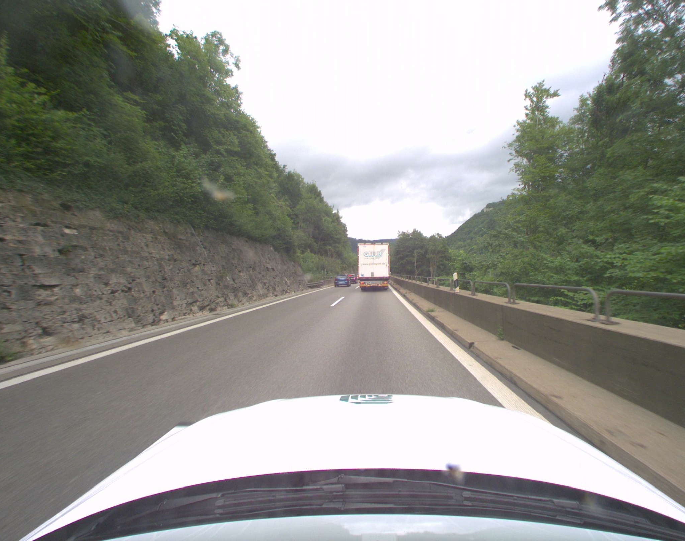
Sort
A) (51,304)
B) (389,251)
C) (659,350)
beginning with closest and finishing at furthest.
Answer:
(659,350) < (51,304) < (389,251)

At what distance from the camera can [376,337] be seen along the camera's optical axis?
7.74m

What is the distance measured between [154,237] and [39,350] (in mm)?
5821

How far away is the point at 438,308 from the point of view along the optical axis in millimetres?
12053

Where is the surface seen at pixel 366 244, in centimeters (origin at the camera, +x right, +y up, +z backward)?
(197, 202, -2562)

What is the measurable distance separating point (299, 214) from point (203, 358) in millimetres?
75199

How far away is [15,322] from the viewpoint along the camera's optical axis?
21.9ft

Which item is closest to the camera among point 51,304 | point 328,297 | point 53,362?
point 53,362

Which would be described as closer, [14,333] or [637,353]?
[637,353]

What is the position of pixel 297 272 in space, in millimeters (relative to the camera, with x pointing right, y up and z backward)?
(-4111, -200, -30832)

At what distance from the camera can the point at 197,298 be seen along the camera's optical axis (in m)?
13.2

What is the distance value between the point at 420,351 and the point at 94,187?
33.8ft

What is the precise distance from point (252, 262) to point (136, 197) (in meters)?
9.03

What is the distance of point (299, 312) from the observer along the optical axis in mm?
13143

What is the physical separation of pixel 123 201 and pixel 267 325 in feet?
20.6

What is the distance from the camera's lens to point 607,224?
46.5 feet

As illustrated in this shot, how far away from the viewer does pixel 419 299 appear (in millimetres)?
16328

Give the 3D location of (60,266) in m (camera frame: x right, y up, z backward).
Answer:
(-6.63, 0.09, -8.10)

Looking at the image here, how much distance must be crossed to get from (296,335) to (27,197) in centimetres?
696

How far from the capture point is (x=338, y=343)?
278 inches

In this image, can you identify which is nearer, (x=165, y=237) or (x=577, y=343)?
(x=577, y=343)

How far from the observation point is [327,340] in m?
7.43

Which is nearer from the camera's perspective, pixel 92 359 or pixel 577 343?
pixel 577 343
